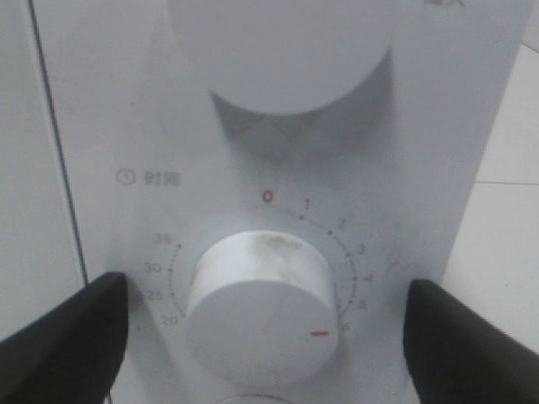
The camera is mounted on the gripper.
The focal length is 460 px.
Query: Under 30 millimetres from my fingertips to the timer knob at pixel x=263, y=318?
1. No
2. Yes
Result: 2
